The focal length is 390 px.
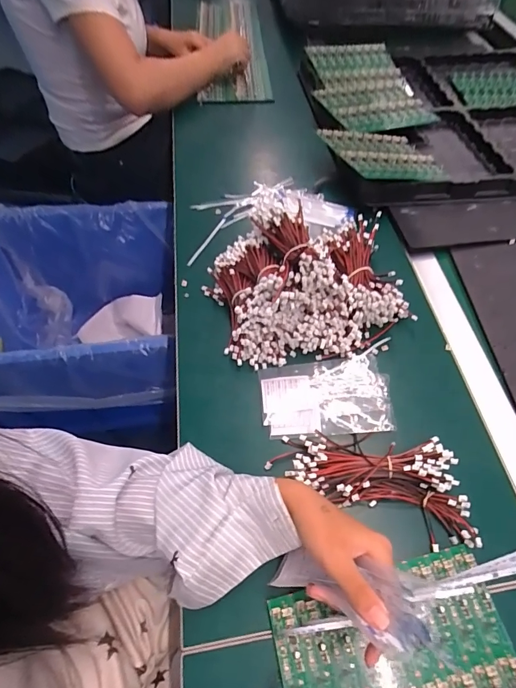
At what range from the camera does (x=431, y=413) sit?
44.9 cm

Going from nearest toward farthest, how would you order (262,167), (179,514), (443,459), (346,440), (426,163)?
(179,514)
(443,459)
(346,440)
(426,163)
(262,167)

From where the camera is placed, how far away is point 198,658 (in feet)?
1.011

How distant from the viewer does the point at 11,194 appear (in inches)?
52.24

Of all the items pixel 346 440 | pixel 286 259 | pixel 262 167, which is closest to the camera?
pixel 346 440

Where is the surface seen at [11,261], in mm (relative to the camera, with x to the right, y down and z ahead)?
(-543, -173, 982)

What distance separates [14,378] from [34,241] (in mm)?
382

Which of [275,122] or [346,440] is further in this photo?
[275,122]

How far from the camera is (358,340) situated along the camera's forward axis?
479 mm

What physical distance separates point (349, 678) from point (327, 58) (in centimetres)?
103.8

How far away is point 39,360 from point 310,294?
19.56 inches

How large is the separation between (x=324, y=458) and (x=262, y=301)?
0.651 feet

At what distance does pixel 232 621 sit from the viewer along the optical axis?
12.64 inches

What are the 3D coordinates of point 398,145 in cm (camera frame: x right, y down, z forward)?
(25.4, -34.4, 71.4)

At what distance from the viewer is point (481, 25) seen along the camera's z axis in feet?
3.344

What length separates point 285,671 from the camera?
0.292 metres

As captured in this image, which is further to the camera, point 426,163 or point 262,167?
point 262,167

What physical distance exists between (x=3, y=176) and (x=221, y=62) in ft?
2.639

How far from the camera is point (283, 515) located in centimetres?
30.6

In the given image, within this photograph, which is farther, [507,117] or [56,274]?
[56,274]

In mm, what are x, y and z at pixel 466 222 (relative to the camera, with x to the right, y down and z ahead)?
(332, -185, 606)

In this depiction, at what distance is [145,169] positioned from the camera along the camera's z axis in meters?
1.030

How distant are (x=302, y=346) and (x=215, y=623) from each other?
306mm
